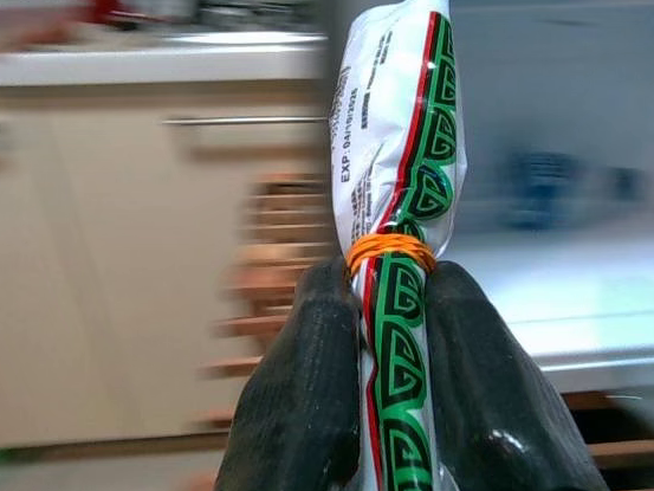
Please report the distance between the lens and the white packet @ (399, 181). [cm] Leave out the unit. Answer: 9.3
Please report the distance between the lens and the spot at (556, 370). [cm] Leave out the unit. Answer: 29.6
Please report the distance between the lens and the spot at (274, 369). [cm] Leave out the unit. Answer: 6.6
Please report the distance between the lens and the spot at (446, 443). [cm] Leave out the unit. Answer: 6.2
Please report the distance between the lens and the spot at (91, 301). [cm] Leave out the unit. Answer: 80.3
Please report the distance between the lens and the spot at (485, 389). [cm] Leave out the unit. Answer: 6.0
